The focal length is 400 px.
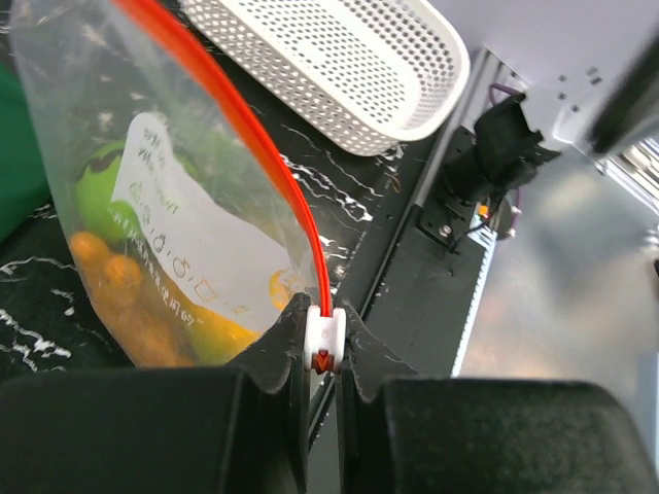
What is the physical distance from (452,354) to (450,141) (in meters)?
0.298

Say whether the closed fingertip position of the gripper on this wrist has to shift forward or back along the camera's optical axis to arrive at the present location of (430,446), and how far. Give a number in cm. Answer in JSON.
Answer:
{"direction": "back", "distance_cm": 11.6}

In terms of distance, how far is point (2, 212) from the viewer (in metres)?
0.314

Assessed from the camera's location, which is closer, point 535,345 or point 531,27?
point 535,345

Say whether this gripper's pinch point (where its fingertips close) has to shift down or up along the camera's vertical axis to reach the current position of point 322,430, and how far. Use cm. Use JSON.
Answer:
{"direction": "down", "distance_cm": 15.0}

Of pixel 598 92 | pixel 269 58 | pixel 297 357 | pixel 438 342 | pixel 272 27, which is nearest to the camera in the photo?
pixel 297 357

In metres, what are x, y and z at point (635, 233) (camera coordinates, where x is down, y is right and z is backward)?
(-0.031, 0.538, -0.701)

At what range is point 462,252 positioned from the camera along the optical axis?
0.517 m

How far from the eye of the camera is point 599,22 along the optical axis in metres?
0.603

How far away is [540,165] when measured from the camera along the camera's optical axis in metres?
0.425

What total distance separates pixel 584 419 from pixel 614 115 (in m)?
0.427

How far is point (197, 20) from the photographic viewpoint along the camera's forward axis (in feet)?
1.466

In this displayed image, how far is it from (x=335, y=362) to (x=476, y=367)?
0.416 meters

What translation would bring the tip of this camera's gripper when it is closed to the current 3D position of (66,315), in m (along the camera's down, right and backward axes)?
(0.034, -0.215, -0.176)

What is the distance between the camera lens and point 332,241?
17.65 inches

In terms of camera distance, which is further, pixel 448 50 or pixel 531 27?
pixel 531 27

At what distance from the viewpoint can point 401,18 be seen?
53.9 cm

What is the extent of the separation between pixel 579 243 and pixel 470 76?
1.051 ft

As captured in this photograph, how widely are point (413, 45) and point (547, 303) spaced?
403 mm

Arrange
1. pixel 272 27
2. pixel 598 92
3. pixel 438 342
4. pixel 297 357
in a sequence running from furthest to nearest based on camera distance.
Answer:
pixel 272 27 → pixel 438 342 → pixel 598 92 → pixel 297 357

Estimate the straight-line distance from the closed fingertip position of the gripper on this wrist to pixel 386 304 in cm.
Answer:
30.9

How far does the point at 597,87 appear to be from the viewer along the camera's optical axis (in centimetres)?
35.8

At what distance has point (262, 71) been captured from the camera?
17.57 inches

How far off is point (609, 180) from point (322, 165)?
0.568 metres

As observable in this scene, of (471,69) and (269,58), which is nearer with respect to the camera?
(269,58)

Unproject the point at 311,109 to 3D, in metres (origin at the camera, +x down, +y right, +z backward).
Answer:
(-0.159, -0.022, -0.450)

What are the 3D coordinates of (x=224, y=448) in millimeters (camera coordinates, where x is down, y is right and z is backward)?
(19, -10, -38)
